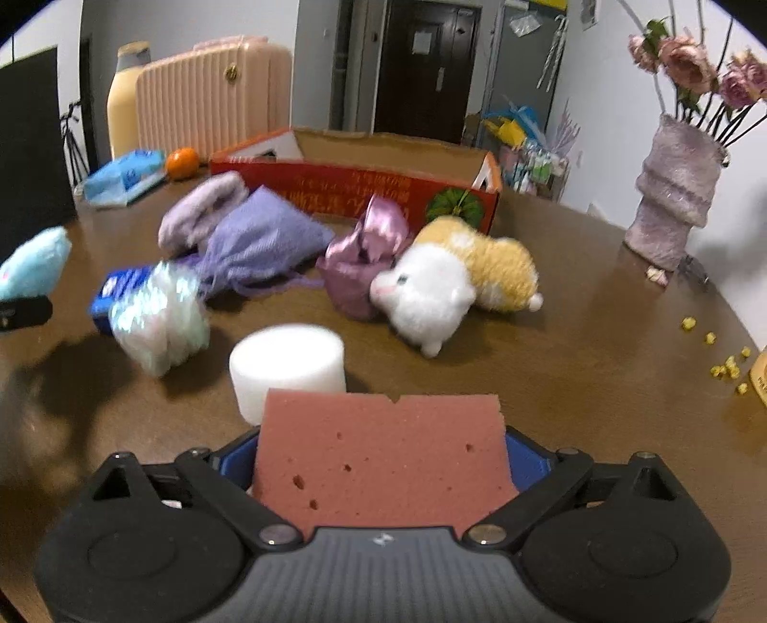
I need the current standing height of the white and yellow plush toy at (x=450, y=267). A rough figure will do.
It stands 0.06 m high.

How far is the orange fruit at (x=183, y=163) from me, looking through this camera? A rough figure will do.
0.47 m from the camera.

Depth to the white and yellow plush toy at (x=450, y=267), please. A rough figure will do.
It's 0.23 m away.

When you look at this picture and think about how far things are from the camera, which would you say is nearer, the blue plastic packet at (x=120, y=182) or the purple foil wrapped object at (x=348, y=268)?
Going with the purple foil wrapped object.

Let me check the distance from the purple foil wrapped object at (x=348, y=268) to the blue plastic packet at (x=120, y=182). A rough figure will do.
Close to 0.46 m.

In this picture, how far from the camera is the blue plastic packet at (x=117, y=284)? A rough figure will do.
The camera is 0.22 m from the blue plastic packet at (x=117, y=284).

